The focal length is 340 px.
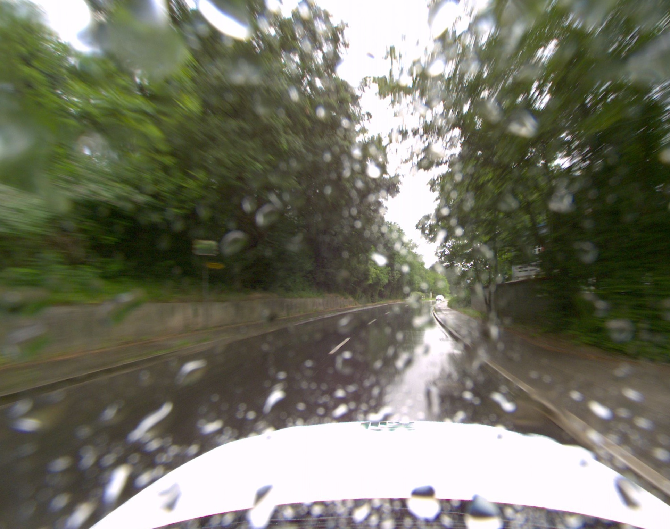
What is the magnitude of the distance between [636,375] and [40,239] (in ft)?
41.0

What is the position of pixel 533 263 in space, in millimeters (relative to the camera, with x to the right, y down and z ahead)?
(6571, -52, 10340)

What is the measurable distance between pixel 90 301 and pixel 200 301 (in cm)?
466

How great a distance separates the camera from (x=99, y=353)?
8.75 meters

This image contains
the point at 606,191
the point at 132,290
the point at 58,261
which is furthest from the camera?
the point at 132,290

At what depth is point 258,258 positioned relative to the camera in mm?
20140

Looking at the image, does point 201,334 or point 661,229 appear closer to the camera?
point 661,229

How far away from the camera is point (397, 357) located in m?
7.95

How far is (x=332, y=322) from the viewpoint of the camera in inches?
1277

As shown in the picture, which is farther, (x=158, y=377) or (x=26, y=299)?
(x=158, y=377)

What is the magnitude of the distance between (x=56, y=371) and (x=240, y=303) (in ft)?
32.9

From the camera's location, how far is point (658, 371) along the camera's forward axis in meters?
5.24

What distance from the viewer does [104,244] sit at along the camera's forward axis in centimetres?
1269

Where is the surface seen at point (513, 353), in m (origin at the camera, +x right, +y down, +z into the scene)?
(4.32, 2.11, 7.44)

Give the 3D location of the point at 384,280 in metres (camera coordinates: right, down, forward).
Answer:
(8.40, 2.59, 54.20)

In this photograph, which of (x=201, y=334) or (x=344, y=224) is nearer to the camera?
(x=201, y=334)

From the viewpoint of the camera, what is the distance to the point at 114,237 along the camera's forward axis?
1081 centimetres

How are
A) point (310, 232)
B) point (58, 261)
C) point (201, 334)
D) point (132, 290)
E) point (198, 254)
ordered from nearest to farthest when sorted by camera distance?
point (58, 261) < point (132, 290) < point (201, 334) < point (198, 254) < point (310, 232)

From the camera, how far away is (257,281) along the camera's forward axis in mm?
20652

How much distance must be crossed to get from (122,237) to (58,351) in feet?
12.6

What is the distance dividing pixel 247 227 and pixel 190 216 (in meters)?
5.87

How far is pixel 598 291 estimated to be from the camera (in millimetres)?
7169

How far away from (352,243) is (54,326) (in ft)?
98.1
